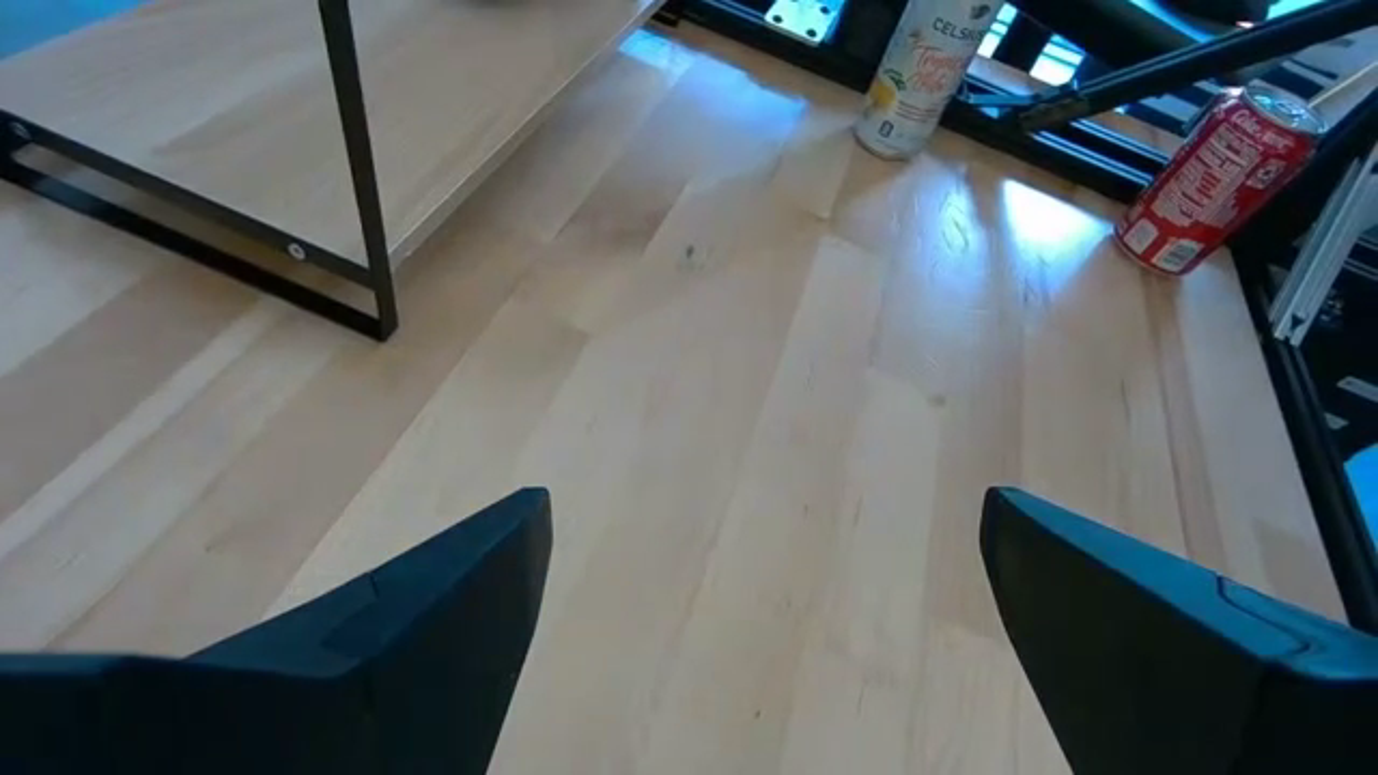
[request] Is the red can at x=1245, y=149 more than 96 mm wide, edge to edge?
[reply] no
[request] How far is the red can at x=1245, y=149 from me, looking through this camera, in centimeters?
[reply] 43.8 cm, roughly.
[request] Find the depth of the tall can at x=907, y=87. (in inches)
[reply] That's 18.9 in.
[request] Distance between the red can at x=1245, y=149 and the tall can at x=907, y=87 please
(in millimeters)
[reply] Around 215 mm.
